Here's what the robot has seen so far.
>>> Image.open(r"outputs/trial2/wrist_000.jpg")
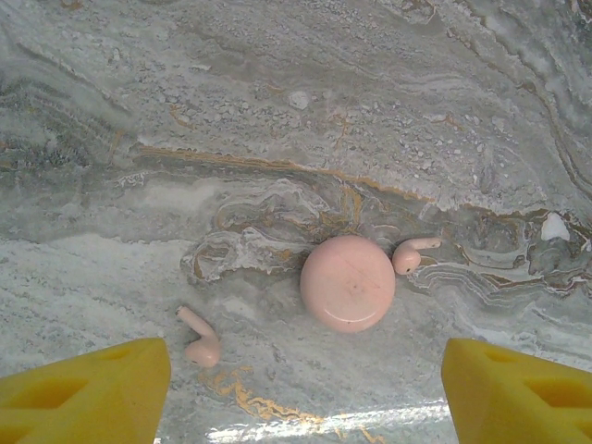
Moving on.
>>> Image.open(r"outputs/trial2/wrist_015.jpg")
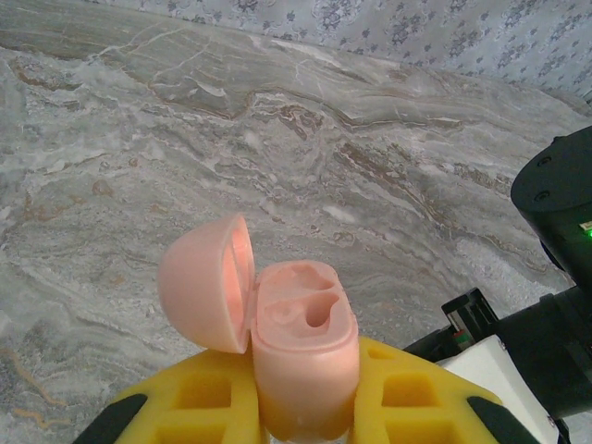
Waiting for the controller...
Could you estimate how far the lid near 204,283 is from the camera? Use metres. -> 0.065 metres.
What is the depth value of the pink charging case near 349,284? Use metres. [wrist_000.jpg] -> 0.181 metres.
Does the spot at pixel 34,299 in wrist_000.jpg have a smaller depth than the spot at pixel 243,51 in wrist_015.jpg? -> Yes.
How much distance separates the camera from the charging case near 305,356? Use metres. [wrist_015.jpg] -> 0.059 metres.
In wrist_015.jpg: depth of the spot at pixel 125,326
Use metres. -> 0.232 metres.
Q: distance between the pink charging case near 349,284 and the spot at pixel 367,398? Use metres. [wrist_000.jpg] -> 0.070 metres.
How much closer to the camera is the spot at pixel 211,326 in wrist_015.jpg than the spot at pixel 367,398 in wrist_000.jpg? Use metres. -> 0.134 metres.
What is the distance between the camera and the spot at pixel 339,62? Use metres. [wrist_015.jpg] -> 0.476 metres.
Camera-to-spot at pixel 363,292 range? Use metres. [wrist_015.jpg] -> 0.311 metres.
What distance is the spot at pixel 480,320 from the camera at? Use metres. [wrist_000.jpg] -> 0.216 metres.
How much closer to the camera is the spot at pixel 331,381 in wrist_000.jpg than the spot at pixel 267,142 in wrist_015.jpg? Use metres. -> 0.161 metres.
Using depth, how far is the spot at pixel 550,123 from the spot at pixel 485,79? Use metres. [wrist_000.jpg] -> 0.054 metres.
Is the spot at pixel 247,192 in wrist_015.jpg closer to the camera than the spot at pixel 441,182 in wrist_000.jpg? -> No.
